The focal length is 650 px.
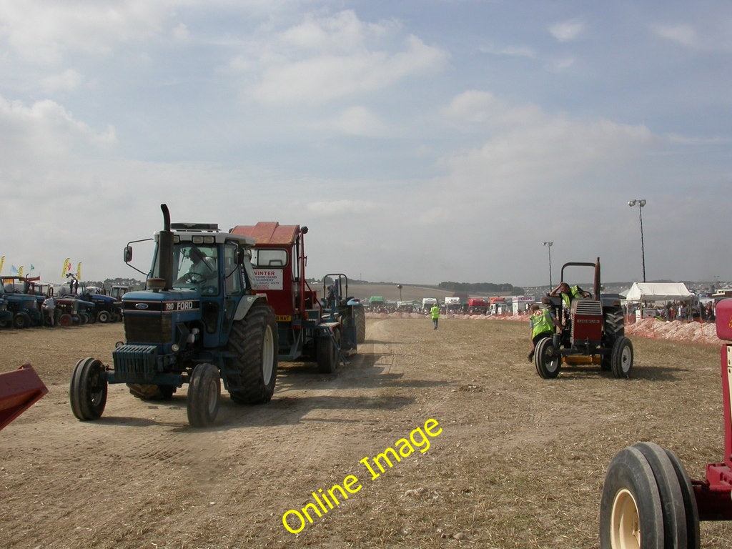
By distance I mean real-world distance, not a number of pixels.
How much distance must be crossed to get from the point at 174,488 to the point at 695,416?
607 centimetres

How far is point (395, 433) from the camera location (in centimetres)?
706

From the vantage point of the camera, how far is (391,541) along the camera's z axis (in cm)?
404

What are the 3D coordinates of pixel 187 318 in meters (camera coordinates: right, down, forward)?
(-2.30, 0.57, 8.34)

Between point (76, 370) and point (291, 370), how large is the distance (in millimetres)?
6151

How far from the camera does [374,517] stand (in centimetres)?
445

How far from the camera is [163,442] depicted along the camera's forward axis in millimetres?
6684

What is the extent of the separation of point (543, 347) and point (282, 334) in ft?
15.7

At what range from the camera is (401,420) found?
7.75 meters

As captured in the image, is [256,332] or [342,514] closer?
[342,514]

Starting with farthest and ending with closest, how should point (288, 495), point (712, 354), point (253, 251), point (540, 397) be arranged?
point (712, 354), point (253, 251), point (540, 397), point (288, 495)

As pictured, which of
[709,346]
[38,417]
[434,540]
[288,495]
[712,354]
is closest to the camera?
[434,540]

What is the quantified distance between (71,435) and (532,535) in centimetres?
506

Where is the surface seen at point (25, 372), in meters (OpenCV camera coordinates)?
(-1.79, 0.51, 3.39)

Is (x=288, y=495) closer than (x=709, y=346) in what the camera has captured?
Yes

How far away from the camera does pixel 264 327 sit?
903cm

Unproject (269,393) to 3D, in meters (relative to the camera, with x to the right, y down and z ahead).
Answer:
(-1.38, 1.69, 9.18)

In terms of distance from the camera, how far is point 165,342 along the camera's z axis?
7.88m

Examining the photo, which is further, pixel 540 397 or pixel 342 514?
pixel 540 397

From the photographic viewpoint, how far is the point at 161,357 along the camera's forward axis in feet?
25.8

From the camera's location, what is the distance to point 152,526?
4270 millimetres

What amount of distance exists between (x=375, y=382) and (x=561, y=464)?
5805 mm

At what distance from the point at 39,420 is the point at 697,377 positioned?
10306 millimetres
